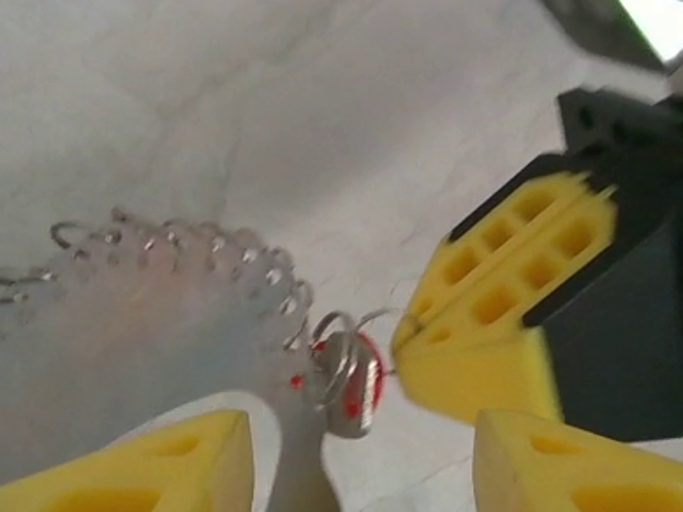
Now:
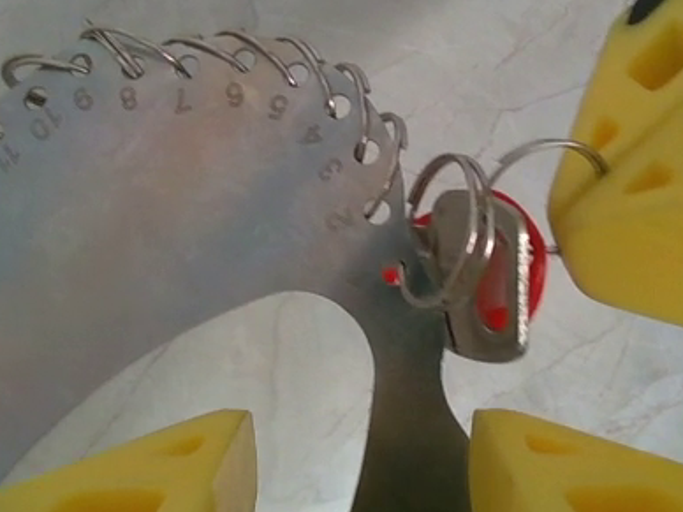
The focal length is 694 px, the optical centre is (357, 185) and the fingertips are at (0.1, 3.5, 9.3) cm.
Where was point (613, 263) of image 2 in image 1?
[419, 380]
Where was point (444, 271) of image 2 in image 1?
[327, 381]
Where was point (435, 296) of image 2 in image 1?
[321, 396]
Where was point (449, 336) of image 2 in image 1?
[327, 422]
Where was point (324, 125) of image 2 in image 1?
[263, 288]
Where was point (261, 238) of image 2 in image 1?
[217, 354]
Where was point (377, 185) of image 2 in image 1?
[294, 327]
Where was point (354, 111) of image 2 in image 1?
[283, 280]
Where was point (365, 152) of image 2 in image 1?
[287, 306]
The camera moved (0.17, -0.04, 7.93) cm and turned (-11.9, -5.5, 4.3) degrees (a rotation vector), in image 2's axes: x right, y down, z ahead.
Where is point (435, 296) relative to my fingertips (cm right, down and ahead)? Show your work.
In image 1: (321, 396)
Lens distortion: small
Without the rotation = (321, 396) rotated by (11.9, 5.5, -4.3) degrees = (398, 245)
Shift in y = 245 - 296 = -51 px
Pixels from centre = 245 - 185 = 60 px
Depth = (focal length · move down - pixels from centre · move ahead) / shift = (694 · (-0.04) - 60 · 7.93) / (-51) = (-27.76 - 475.8) / (-51) = -503.56 / (-51) = 9.9 cm
Right of the camera = (x - centre x) · depth / focal length = (435 - 357) · 9.9 / 694 = 1.1 cm
Down from the camera = (y - centre y) · depth / focal length = (296 - 185) · 9.9 / 694 = 1.6 cm
From the fingertips = (right, down, depth) - fingertips = (1.1, 1.6, 9.9) - (0.1, 3.5, 9.3) = (1.0, -1.9, 0.6) cm
Between the fingers? maybe
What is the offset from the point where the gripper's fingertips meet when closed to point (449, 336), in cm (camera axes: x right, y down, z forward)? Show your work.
In image 1: (327, 422)
Lens distortion: small
Without the rotation = (327, 422) rotated by (11.9, 5.5, -4.3) degrees = (405, 269)
Shift in y = 269 - 336 = -67 px
Pixels from centre = 269 - 185 = 84 px
Depth = (focal length · move down - pixels from centre · move ahead) / shift = (694 · (-0.04) - 84 · 7.93) / (-67) = (-27.76 - 666.12) / (-67) = -693.88 / (-67) = 10.4 cm
Right of the camera = (x - centre x) · depth / focal length = (449 - 357) · 10.4 / 694 = 1.4 cm
Down from the camera = (y - centre y) · depth / focal length = (336 - 185) · 10.4 / 694 = 2.3 cm
From the fingertips = (right, down, depth) - fingertips = (1.4, 2.3, 10.4) - (0.1, 3.5, 9.3) = (1.3, -1.2, 1.1) cm
Between the fingers? no
